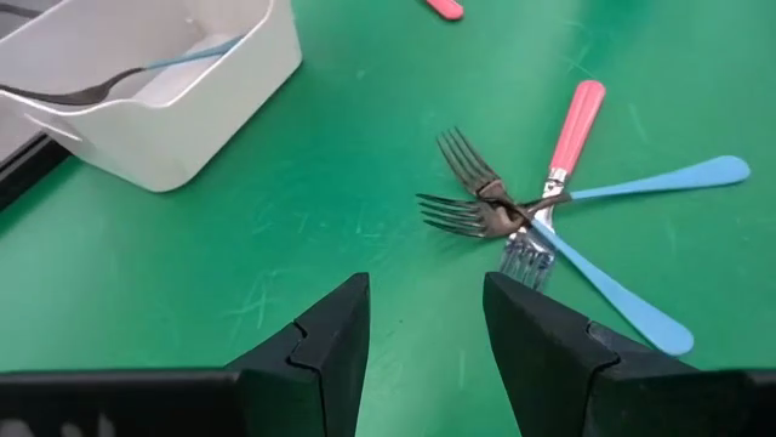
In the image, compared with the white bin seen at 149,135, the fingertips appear lower.
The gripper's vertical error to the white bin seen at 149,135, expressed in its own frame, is 2.3 cm up.
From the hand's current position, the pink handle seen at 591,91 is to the right.
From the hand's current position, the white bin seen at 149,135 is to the left.
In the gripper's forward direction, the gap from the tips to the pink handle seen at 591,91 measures 19.6 cm.
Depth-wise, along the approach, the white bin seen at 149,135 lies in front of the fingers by 15.0 cm.
